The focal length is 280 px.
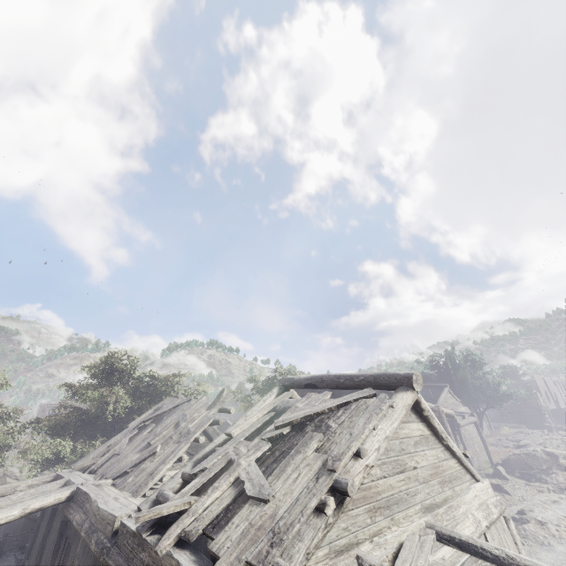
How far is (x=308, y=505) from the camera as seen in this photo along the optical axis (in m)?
4.14

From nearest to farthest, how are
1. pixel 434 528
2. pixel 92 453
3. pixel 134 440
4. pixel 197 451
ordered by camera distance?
pixel 434 528 < pixel 134 440 < pixel 92 453 < pixel 197 451

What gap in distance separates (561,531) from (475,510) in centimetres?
1825

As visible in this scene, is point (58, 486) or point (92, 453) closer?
point (58, 486)

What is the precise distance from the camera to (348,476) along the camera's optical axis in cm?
466

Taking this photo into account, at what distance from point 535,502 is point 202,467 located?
28045mm

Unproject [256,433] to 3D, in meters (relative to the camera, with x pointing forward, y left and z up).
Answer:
(7.10, 0.68, -3.78)

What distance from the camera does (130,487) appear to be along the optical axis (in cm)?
884

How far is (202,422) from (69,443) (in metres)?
11.7

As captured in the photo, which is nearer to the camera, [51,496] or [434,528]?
[434,528]

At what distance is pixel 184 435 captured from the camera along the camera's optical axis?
1031 cm

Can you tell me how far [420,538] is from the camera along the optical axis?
4852 millimetres

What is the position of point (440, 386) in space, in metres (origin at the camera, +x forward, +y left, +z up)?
(33.81, -18.86, -12.42)

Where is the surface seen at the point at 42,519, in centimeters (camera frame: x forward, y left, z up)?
(1154, 983, -965)

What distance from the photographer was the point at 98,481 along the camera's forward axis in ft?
31.5

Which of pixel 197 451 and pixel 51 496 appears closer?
pixel 51 496

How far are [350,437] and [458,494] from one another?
4.35 m

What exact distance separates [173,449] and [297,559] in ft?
24.8

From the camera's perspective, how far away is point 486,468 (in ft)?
89.4

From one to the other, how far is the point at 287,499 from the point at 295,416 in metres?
2.40

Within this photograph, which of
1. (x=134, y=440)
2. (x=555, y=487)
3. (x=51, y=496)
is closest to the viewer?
(x=51, y=496)

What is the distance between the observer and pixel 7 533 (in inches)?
488

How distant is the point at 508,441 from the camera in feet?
126
